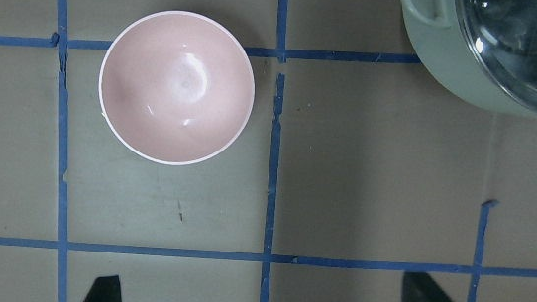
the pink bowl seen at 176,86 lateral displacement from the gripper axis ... Left by 0.063 metres.
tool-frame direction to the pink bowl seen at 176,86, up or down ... Up.
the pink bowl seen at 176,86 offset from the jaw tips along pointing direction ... 0.348 metres.
